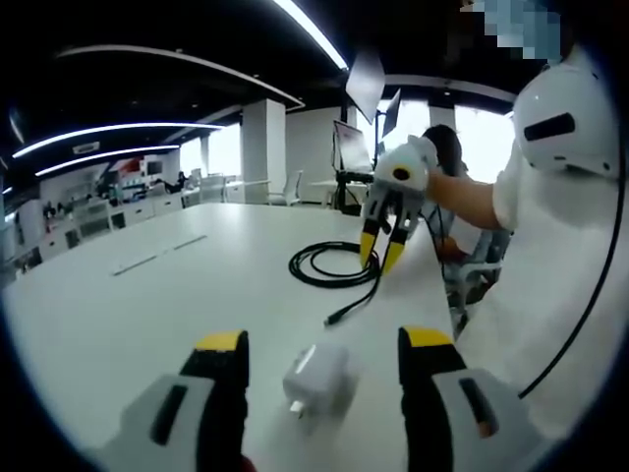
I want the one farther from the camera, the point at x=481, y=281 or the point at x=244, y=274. The point at x=481, y=281
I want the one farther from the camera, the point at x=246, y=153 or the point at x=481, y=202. The point at x=246, y=153
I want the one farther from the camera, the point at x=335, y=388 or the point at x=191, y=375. The point at x=335, y=388
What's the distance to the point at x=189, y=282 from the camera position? 28.8 cm
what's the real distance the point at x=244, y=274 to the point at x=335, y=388 25.7 cm
